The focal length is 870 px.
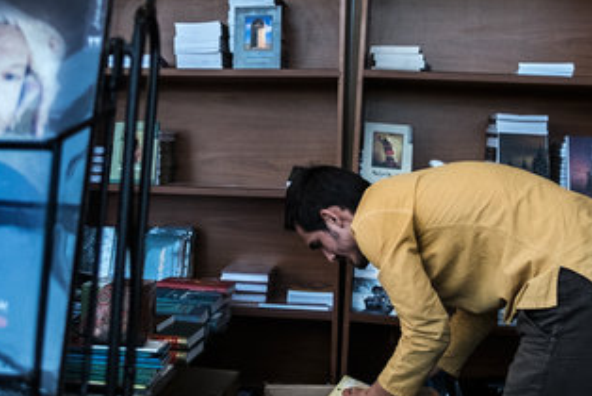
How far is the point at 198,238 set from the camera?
3248 millimetres

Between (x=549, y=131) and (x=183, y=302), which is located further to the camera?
(x=549, y=131)

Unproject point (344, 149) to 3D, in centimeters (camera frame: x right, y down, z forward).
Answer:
(16, -16, 297)

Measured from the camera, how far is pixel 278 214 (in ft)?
10.5

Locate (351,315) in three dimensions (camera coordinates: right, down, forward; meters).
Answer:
(0.18, 0.38, 2.87)

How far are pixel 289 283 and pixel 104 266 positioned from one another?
70 cm

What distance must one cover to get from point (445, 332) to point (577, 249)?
36cm

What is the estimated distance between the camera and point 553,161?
9.86 ft

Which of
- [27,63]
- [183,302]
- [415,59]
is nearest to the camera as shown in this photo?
[27,63]

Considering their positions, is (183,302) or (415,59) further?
(415,59)

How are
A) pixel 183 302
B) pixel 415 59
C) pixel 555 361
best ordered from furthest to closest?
pixel 415 59
pixel 183 302
pixel 555 361

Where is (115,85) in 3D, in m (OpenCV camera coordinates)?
(-0.18, -0.11, 0.84)

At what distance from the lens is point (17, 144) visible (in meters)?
0.69

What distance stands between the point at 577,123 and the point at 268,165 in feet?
3.54

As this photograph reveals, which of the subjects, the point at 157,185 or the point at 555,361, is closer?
the point at 555,361

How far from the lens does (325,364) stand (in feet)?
10.8

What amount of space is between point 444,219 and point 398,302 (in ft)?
0.76

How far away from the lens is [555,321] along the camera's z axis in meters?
2.06

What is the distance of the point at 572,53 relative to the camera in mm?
3148

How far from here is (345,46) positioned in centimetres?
291

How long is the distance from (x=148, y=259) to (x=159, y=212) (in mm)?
227

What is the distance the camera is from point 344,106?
9.37 feet

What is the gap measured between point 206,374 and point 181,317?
0.36 m
